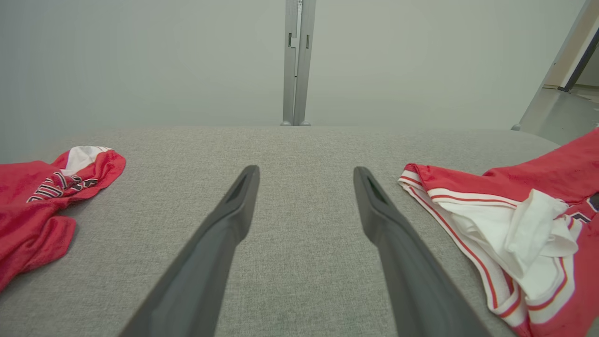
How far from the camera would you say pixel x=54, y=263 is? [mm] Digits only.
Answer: 179
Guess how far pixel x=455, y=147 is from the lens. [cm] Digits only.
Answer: 40.0
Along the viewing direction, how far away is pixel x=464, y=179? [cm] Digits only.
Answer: 26.9
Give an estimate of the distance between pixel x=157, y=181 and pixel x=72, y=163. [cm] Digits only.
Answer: 11.6
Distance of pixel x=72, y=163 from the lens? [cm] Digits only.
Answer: 27.2
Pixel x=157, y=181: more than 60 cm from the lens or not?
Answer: no
